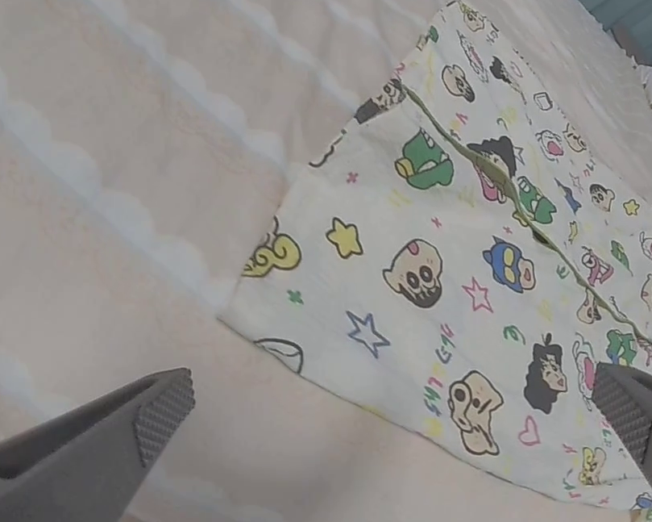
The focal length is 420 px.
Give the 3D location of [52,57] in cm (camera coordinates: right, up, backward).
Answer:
(-13.0, 8.6, -16.2)

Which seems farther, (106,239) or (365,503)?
(365,503)

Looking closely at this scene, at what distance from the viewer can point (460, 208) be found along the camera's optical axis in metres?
0.281

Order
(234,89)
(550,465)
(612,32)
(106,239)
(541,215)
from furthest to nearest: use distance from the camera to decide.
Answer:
(612,32) → (541,215) → (550,465) → (234,89) → (106,239)

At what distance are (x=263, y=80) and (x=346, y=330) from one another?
14.5 centimetres

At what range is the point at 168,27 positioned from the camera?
20.1cm

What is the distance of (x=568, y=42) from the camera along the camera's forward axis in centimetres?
67.2

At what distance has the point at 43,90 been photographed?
0.157m

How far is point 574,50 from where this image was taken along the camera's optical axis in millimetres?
669

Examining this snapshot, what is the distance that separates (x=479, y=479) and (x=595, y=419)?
0.146m

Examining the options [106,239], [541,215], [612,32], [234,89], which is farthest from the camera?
[612,32]

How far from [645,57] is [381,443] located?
71.40 inches

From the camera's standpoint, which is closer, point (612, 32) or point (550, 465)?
point (550, 465)

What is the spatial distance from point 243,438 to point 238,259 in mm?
76

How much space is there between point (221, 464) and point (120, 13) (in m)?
0.219

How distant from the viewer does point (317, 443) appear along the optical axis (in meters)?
0.185

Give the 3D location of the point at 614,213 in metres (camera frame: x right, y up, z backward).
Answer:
(0.348, 0.045, -0.432)

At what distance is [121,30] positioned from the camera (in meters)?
0.185

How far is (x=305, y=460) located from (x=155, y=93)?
0.595ft

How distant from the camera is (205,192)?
0.621 ft

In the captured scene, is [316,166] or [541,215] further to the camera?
[541,215]

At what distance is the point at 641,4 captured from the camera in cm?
115.9

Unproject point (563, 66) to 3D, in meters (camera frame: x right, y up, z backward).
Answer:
(0.370, 0.294, -0.534)
